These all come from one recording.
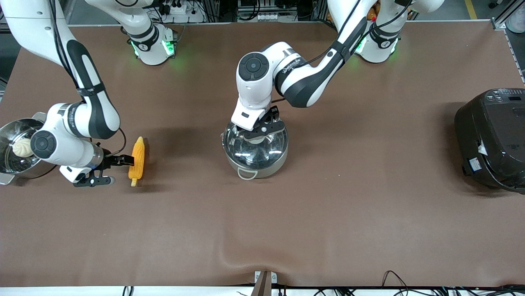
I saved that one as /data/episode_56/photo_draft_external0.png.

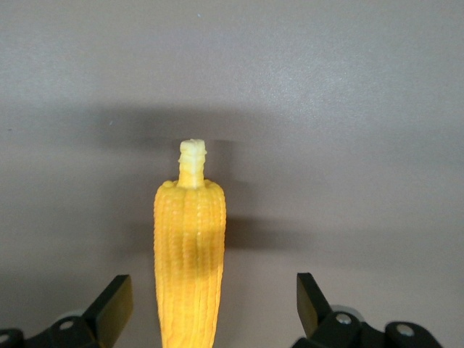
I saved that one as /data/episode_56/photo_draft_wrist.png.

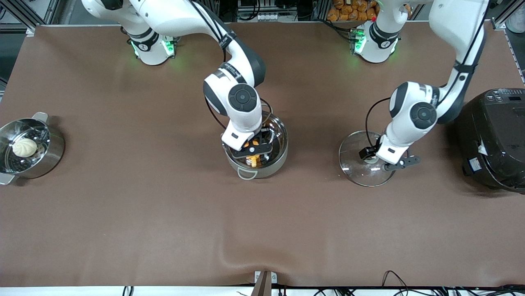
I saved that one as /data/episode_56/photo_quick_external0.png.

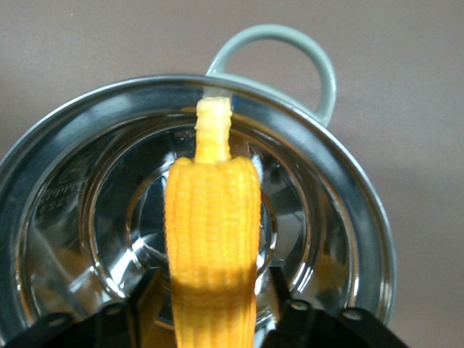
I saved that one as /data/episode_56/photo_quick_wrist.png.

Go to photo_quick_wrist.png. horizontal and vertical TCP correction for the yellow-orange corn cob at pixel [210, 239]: 0.1 centimeters to the left; 3.0 centimeters up
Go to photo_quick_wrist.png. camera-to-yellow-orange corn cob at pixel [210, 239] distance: 14.0 centimeters
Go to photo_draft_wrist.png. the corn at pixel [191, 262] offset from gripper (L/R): 1.7 centimeters to the left
